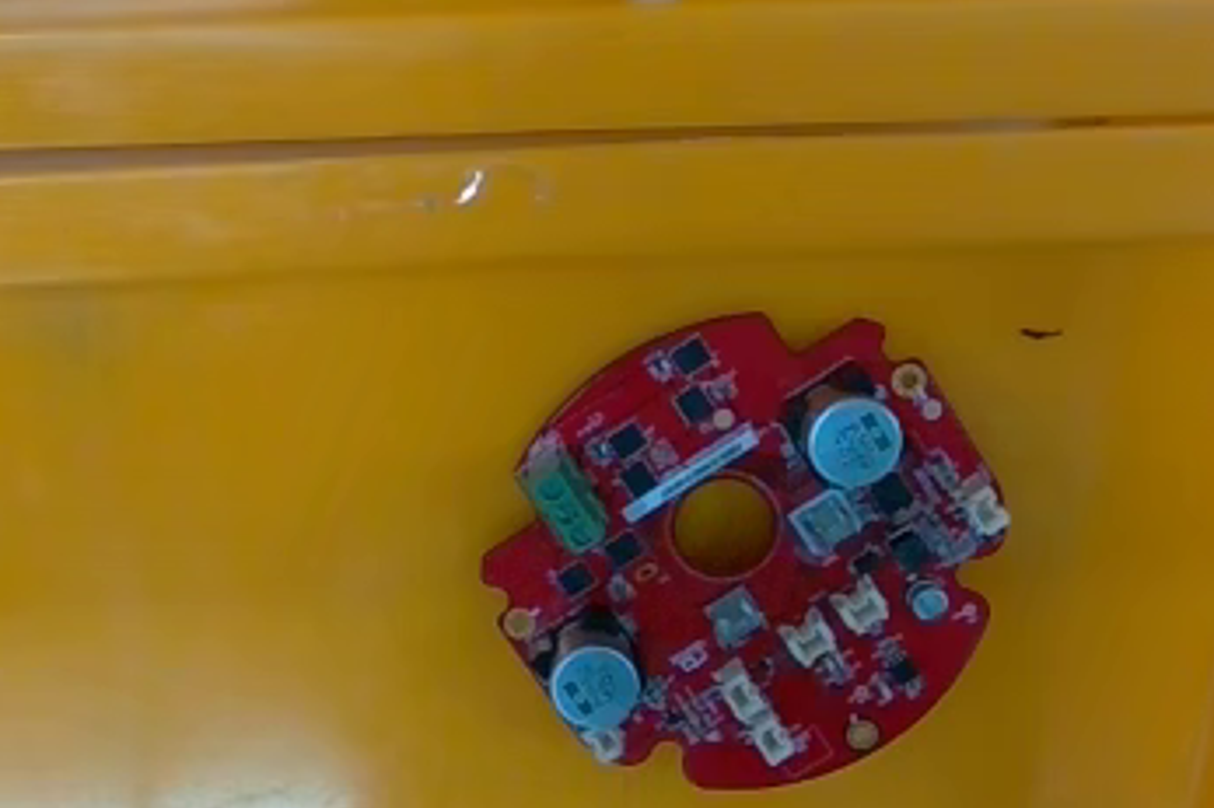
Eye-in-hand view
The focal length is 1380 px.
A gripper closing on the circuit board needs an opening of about 9 centimetres.
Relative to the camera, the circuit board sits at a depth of 25 centimetres.
